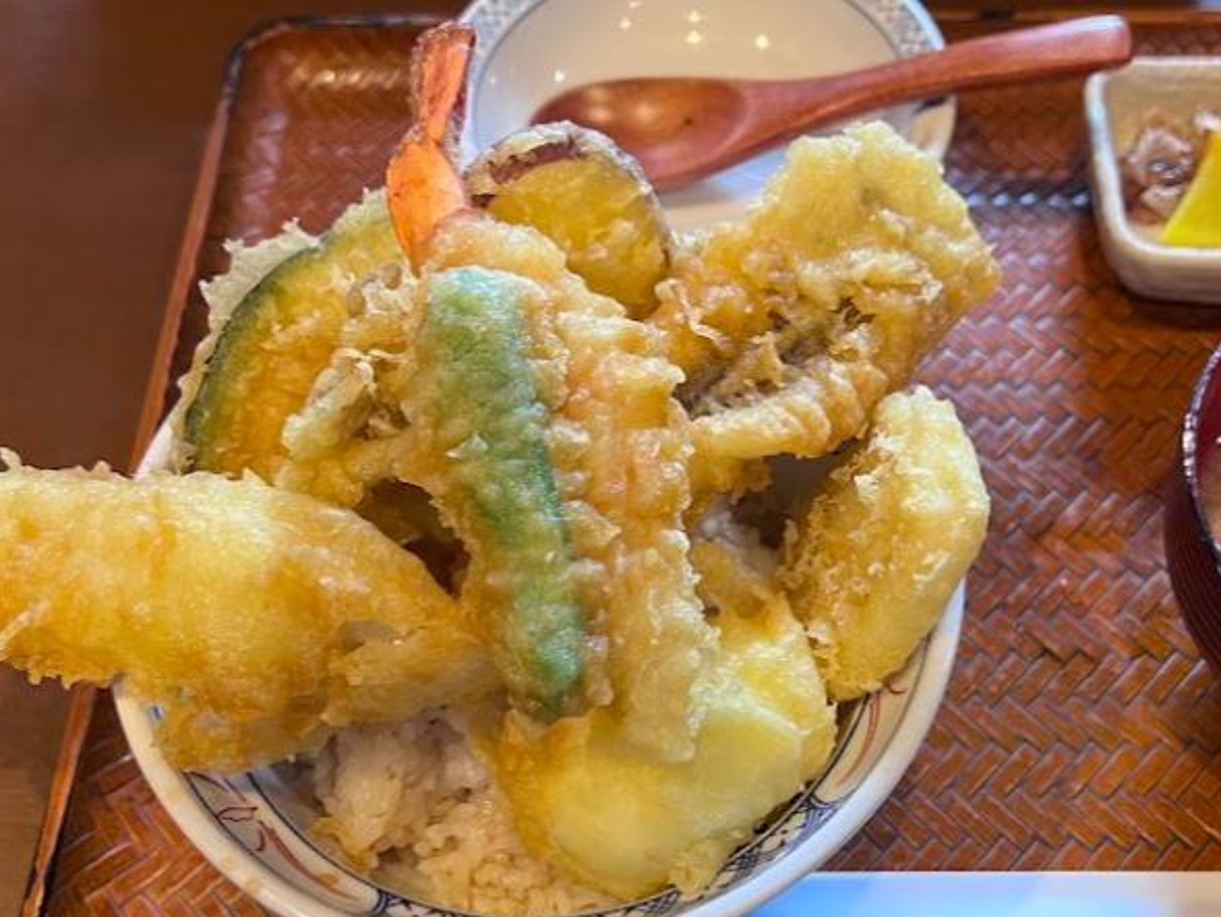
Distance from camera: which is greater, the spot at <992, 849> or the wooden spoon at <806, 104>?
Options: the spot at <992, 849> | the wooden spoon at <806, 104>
the wooden spoon at <806, 104>
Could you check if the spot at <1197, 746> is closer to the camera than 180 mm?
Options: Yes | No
No
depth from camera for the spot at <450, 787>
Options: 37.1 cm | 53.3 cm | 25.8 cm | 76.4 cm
37.1 cm
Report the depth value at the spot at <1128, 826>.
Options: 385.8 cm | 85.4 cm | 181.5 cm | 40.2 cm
40.2 cm
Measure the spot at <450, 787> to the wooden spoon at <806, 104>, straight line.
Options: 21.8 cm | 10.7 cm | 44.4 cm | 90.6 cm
21.8 cm
